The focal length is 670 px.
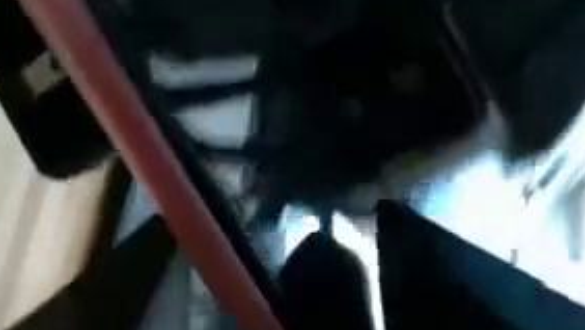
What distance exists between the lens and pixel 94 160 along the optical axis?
19.3 centimetres

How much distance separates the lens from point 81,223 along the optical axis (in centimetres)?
50.0

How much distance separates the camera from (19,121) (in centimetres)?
17.5

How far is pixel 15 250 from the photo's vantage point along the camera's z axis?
398mm

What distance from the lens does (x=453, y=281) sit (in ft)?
0.269

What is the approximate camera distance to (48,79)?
0.183m

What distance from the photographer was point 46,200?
0.432 metres

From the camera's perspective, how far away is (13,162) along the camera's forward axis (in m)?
0.384

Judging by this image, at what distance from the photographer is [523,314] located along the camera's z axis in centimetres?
7.3
